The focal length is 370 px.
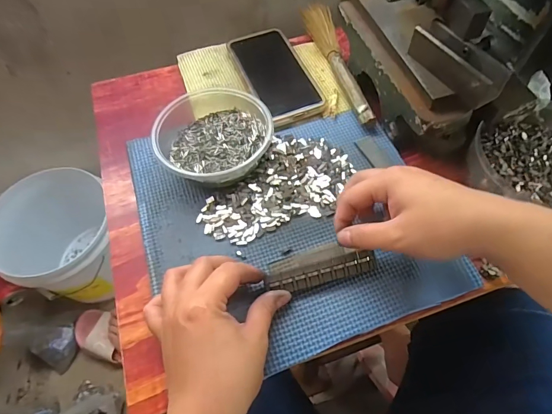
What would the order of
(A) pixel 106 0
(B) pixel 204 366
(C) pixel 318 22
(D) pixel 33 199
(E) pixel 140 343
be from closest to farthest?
1. (B) pixel 204 366
2. (E) pixel 140 343
3. (C) pixel 318 22
4. (A) pixel 106 0
5. (D) pixel 33 199

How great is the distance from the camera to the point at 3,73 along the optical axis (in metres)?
0.676

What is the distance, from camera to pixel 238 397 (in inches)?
9.71

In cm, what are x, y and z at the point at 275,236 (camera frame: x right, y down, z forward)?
(0.0, 2.8, 35.1)

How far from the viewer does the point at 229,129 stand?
38.9 centimetres

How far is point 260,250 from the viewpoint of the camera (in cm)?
34.3

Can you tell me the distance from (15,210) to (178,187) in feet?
2.468

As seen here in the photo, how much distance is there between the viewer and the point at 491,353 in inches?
15.67

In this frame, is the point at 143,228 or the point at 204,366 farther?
the point at 143,228

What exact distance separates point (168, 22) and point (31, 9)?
20.2cm

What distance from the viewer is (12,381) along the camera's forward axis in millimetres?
867

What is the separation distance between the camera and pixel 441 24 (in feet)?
1.109

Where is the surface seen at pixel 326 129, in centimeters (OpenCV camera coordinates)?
(5.8, -8.7, 41.7)

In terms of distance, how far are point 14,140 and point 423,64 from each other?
875 mm

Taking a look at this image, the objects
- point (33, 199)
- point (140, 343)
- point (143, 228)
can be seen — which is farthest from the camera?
point (33, 199)

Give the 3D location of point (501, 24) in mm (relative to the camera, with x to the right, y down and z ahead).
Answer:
(236, -191, 377)

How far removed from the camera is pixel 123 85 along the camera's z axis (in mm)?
485

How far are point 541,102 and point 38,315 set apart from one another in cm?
114.7

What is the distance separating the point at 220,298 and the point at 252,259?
0.258 ft

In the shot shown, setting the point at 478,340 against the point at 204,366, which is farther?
the point at 478,340

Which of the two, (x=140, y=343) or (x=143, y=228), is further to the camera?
(x=143, y=228)

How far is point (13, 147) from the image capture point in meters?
0.871

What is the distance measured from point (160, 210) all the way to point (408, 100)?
0.264 meters
